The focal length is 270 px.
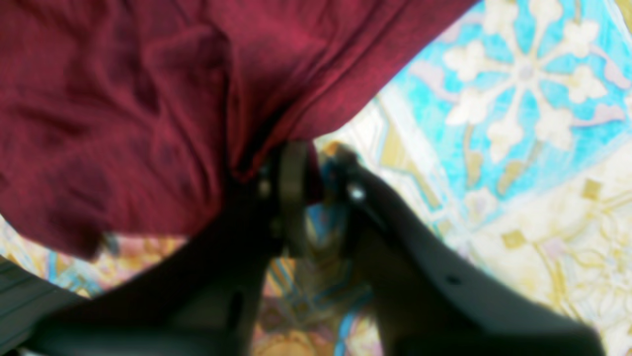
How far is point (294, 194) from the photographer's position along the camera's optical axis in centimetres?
8.7

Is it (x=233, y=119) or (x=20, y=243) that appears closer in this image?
(x=233, y=119)

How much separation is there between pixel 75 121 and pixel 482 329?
158 millimetres

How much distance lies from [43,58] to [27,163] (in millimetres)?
47

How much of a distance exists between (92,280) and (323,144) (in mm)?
133

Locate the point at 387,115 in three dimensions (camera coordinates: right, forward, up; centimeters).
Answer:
(2.9, 10.9, 2.5)

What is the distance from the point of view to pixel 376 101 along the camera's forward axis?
0.350 ft

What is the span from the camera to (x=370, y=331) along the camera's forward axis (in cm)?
12.6

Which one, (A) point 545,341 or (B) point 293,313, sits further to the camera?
(B) point 293,313

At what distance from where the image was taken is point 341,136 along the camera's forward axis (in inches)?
4.21

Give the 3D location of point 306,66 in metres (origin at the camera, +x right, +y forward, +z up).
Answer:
(-0.004, 0.101, 0.042)

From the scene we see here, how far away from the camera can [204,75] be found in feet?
0.35

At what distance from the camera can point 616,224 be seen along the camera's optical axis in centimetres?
10.3

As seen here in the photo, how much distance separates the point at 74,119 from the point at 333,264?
0.425ft

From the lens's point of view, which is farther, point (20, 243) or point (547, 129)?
point (20, 243)

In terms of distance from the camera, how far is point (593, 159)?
10.1 centimetres

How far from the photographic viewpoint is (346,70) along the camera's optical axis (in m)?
0.10
